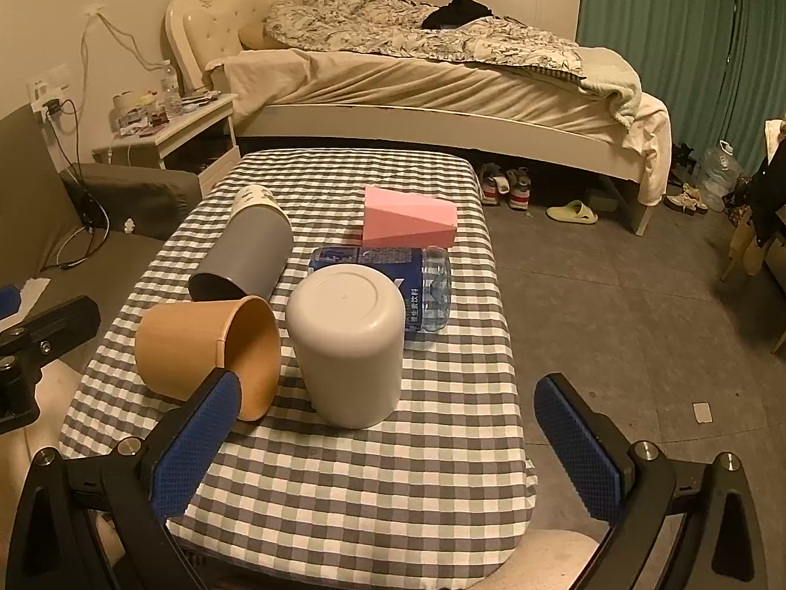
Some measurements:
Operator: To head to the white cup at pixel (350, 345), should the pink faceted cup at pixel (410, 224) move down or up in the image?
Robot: down
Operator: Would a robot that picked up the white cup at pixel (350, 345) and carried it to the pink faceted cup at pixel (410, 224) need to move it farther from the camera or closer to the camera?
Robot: farther
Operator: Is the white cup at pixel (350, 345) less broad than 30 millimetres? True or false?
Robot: false
